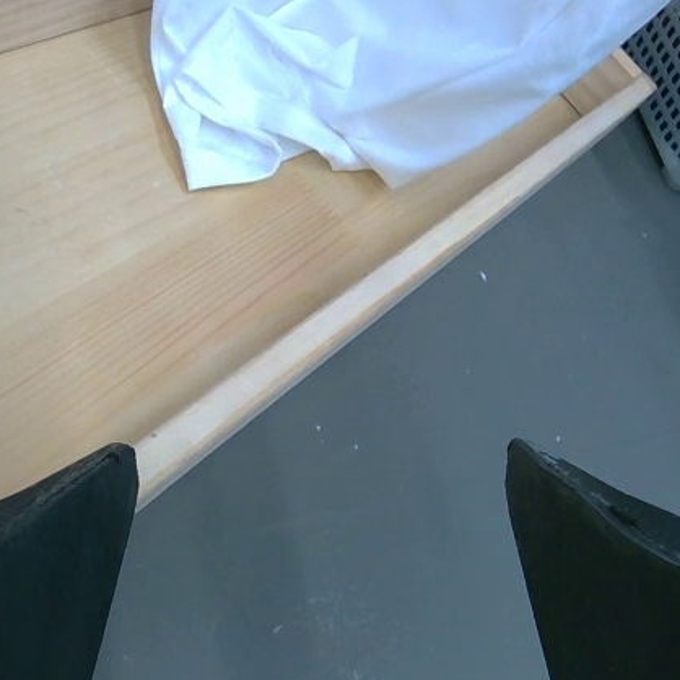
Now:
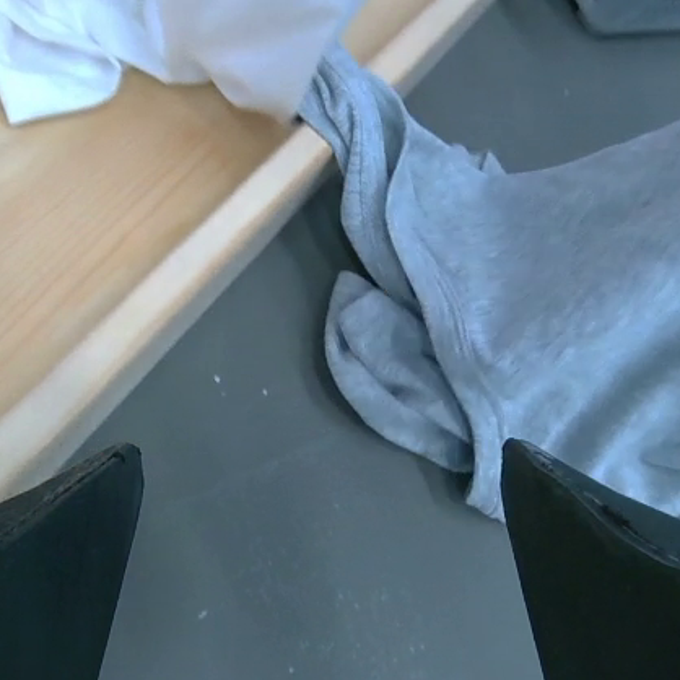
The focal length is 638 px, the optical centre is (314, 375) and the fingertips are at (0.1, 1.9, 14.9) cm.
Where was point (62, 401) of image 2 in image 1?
[215, 418]
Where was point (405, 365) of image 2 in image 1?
[475, 446]
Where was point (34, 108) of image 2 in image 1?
[209, 178]
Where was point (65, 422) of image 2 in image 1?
[210, 437]
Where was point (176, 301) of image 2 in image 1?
[311, 354]
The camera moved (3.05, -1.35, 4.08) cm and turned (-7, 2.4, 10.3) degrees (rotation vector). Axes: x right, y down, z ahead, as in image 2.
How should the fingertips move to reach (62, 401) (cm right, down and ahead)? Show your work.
In image 1: (215, 418)
Lens distortion: small
With the camera's turn undone = (215, 418) rotated by (7, -2.4, -10.3) degrees = (190, 360)
Parallax in x = 190 − 62 = 128 px
Pixels from centre = 190 − 314 = -124 px
Depth = (focal length × move right − pixels from centre × move ahead) ÷ parallax = (638 × 3.05 − (-124) × 4.08) ÷ 128 = (1945.9 − (-505.92)) ÷ 128 = 2451.82 ÷ 128 = 19.2 cm
Right of the camera = (x − centre x) × depth ÷ focal length = (62 − 314) × 19.2 ÷ 638 = -7.6 cm
Down from the camera = (y − centre y) × depth ÷ focal length = (401 − 375) × 19.2 ÷ 638 = 0.8 cm
Offset = (right, down, depth) − fingertips = (-7.6, 0.8, 19.2) − (0.1, 1.9, 14.9) = (-7.7, -1.1, 4.3) cm
Between the fingers? no
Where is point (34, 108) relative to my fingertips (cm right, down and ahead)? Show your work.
In image 1: (209, 178)
Lens distortion: small
With the camera's turn undone = (209, 178) rotated by (7, -2.4, -10.3) degrees = (133, 113)
Parallax in x = 133 − 34 = 99 px
Pixels from centre = 133 − 314 = -181 px
Depth = (focal length × move right − pixels from centre × move ahead) ÷ parallax = (638 × 3.05 − (-181) × 4.08) ÷ 99 = (1945.9 − (-738.48)) ÷ 99 = 2684.38 ÷ 99 = 27.1 cm
Right of the camera ≈ -12.1 cm
Down from the camera ≈ -11.5 cm
Offset = (right, down, depth) − fingertips = (-12.1, -11.5, 27.1) − (0.1, 1.9, 14.9) = (-12.2, -13.4, 12.2) cm
Between the fingers? no
